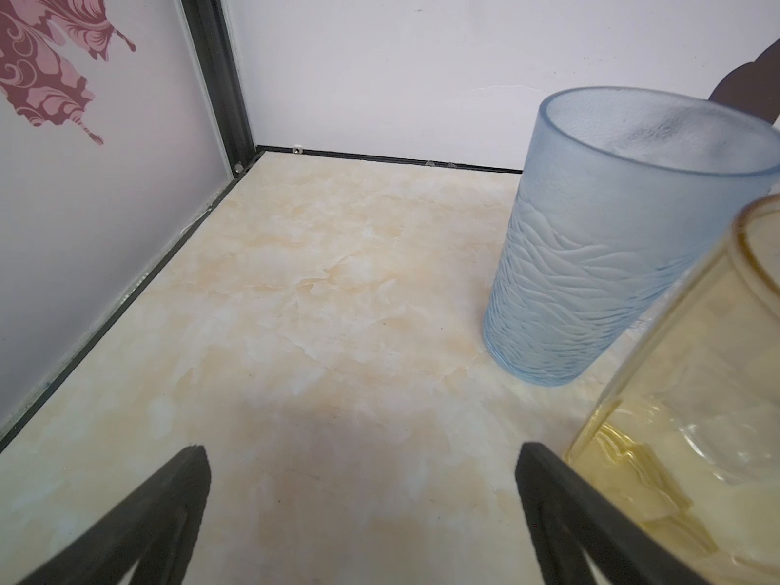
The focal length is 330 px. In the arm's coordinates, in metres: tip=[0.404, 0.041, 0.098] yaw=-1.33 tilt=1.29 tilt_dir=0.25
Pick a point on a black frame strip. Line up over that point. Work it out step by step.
Black frame strip: at (238, 125)
Where the gripper would land: (361, 541)
Offset right in the picture ≈ -0.157 m
Offset up in the picture ≈ 0.417 m
Picture right, in the arm's axes = (cos(yaw), sin(yaw)) = (cos(-1.33), sin(-1.33)) = (0.238, -0.971)
Picture up, in the arm's axes = (-sin(yaw), cos(yaw)) = (0.971, 0.238)
Move = offset right × picture right + offset up × picture up = -0.157 × (0.238, -0.971) + 0.417 × (0.971, 0.238) = (0.368, 0.252) m
New position = tip + move = (0.404, 0.041) + (0.368, 0.252) = (0.772, 0.293) m
Length of the move = √(0.368² + 0.252²) = 0.446 m
Lined up before the move (within 0.02 m)? 0.446 ≥ 0.02, so no
